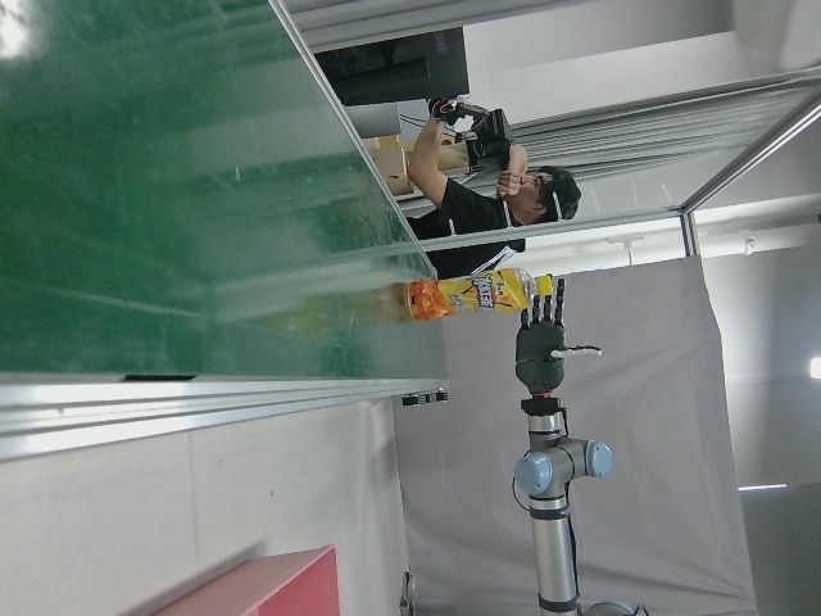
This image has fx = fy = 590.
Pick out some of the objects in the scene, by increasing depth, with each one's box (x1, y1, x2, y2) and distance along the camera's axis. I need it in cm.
pink box: [158, 547, 340, 616]; 69.1 cm
black monitor: [316, 28, 470, 105]; 121.0 cm
gray curtain: [395, 259, 758, 616]; 159.5 cm

